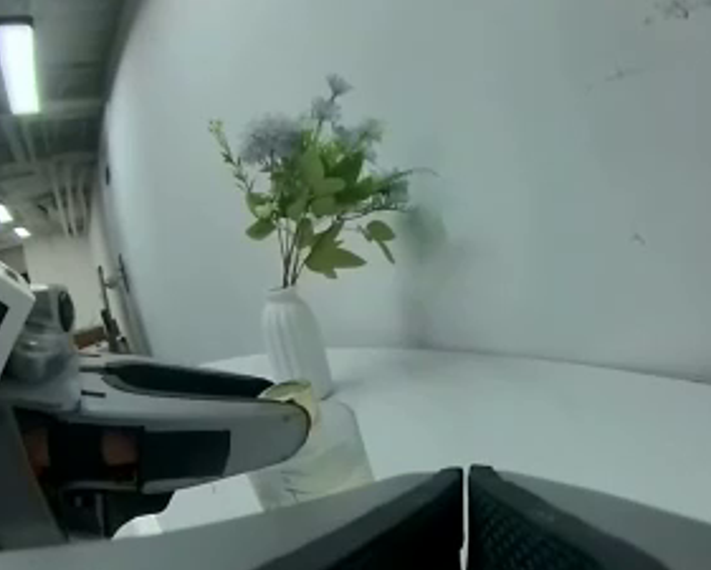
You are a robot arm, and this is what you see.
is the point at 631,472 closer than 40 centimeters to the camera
Yes.
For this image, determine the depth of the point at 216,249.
Approximately 106.9 centimeters.
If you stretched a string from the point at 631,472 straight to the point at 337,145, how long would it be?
Approximately 36.4 centimeters.
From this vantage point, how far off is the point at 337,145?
Approximately 36.7 centimeters.
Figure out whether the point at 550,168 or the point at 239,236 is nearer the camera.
The point at 550,168.
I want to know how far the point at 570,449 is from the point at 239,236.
Approximately 84.2 centimeters.
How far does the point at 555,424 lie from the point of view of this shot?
Approximately 25.1 centimeters.
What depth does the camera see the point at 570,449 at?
Approximately 21.8 centimeters.
